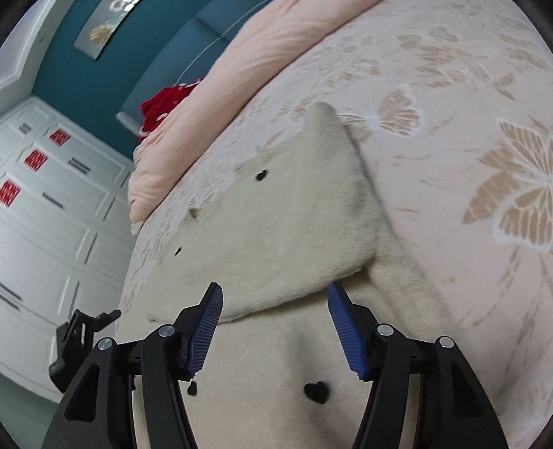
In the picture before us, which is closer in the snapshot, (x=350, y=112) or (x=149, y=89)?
(x=350, y=112)

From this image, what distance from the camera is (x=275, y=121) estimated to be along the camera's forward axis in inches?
16.17

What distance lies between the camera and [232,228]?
282 millimetres

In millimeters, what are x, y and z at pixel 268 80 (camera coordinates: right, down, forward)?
(-26, -491, 646)

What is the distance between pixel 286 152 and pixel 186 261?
0.225m

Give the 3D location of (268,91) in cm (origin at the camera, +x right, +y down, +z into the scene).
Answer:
(-2.4, -40.2, 58.8)

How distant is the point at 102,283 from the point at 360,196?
1533mm

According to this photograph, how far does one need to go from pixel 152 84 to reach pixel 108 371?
1.791 meters

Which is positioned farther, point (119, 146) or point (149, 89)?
point (119, 146)

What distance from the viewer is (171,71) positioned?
3.802 ft

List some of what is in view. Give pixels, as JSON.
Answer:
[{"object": "bedspread", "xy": [488, 141]}]

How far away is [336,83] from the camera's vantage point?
0.333 meters

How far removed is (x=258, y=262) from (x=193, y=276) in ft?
0.447

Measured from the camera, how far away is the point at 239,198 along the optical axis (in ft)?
1.028

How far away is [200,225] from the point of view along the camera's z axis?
1.201 feet

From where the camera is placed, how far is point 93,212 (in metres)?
1.234

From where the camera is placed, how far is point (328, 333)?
0.131 metres

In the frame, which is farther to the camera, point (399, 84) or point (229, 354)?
point (399, 84)
